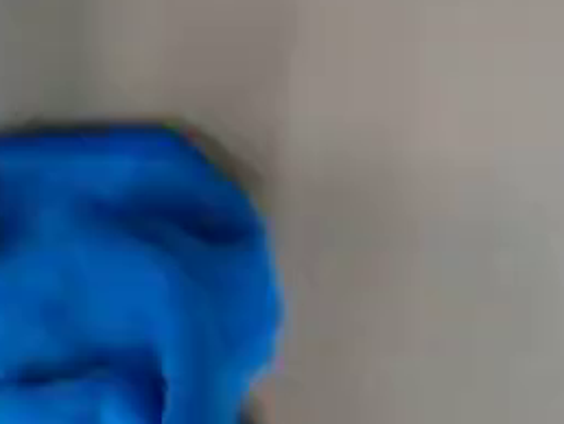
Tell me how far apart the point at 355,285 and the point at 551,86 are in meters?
0.060

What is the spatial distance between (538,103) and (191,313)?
0.084 metres

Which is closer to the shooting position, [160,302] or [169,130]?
[160,302]

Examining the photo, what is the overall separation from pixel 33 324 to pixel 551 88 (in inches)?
4.73

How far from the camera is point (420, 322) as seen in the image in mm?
198

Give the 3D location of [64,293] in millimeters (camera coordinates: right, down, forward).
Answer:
(-47, 18, 178)

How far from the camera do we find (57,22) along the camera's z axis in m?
0.187

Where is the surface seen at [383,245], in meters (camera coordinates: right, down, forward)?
(0.023, 0.008, 0.194)

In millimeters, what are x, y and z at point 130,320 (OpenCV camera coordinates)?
(-32, 22, 173)

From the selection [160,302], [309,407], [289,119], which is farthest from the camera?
[309,407]

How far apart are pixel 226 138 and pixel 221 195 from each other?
1.6 cm

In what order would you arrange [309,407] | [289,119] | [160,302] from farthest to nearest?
1. [309,407]
2. [289,119]
3. [160,302]

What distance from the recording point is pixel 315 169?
19.0 cm

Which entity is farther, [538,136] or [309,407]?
[309,407]

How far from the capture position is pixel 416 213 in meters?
0.190

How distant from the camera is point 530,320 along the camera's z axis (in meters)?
0.195

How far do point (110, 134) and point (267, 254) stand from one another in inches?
1.76

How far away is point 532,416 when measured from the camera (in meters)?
0.202

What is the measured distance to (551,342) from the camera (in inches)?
7.69

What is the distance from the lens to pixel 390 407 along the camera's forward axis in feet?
0.674

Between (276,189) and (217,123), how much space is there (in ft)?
0.065

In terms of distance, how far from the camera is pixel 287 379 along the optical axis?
0.206 meters

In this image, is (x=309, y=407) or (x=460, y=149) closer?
(x=460, y=149)
